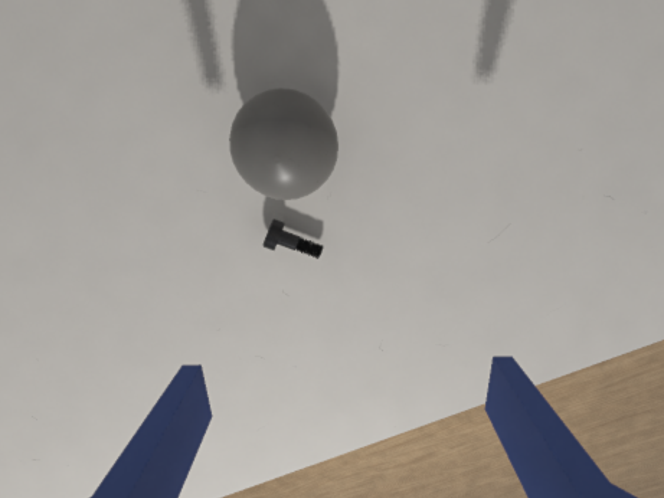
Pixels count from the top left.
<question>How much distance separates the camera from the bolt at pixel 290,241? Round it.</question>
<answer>Roughly 17 centimeters from the viewpoint.</answer>
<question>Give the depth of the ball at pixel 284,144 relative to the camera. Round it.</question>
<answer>The camera is 12 centimeters from the ball at pixel 284,144.</answer>
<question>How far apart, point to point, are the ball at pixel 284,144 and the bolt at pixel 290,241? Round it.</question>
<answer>About 6 centimeters apart.</answer>
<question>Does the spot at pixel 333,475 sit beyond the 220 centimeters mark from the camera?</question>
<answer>No</answer>
